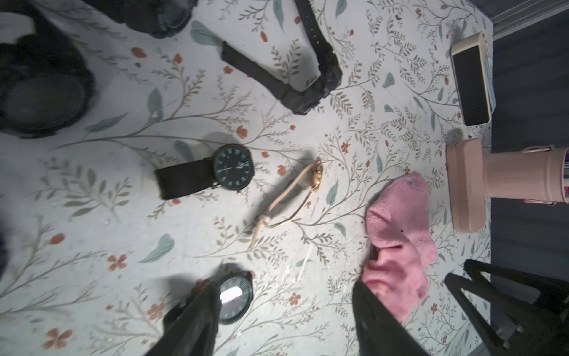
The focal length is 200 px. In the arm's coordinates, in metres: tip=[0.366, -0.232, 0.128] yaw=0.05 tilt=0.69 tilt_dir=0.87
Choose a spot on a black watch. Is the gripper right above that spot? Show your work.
Black watch: at (226, 169)
Spot straight below the gripper: (227, 236)
Gap right in the picture: about -0.005 m
Gap up in the picture: about 0.059 m
Picture right, in the arm's axes = (cos(yaw), sin(yaw)) = (cos(0.05), sin(0.05)) = (0.999, 0.050)
Picture up, in the arm's axes = (-sin(yaw), cos(yaw)) = (-0.050, 0.999)
Move = gap right * picture right + gap up * picture up = -0.005 * (0.999, 0.050) + 0.059 * (-0.050, 0.999) = (-0.008, 0.059) m
New position = tip + move = (0.366, -0.232) + (-0.008, 0.059) = (0.358, -0.173) m
Distance to move = sqrt((-0.008)^2 + 0.059^2) = 0.060 m
Lined up (within 0.02 m)? 0.060 >= 0.02, so no
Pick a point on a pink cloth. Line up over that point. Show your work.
Pink cloth: at (394, 276)
Spot straight below the gripper: (227, 236)
Gap right in the picture: about 0.214 m
Gap up in the picture: about -0.071 m
Picture right, in the arm's axes = (cos(yaw), sin(yaw)) = (cos(0.05), sin(0.05)) = (0.999, 0.050)
Picture up, in the arm's axes = (-sin(yaw), cos(yaw)) = (-0.050, 0.999)
Move = gap right * picture right + gap up * picture up = 0.214 * (0.999, 0.050) + (-0.071) * (-0.050, 0.999) = (0.217, -0.060) m
New position = tip + move = (0.366, -0.232) + (0.217, -0.060) = (0.583, -0.292) m
Distance to move = sqrt(0.217^2 + (-0.060)^2) = 0.225 m
Lined up to begin with (within 0.02 m)? 0.225 >= 0.02, so no
